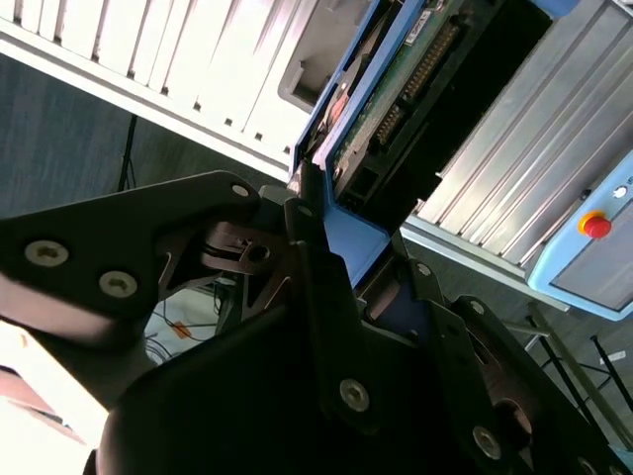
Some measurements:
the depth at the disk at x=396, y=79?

128 mm.

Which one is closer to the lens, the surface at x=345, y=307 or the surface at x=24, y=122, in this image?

The surface at x=345, y=307.

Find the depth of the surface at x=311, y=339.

74 mm.

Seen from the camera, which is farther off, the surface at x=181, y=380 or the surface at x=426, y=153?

The surface at x=426, y=153.

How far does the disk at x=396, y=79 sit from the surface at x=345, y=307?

82 mm.

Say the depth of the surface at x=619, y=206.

505 mm.

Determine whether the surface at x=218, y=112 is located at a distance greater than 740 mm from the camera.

No.

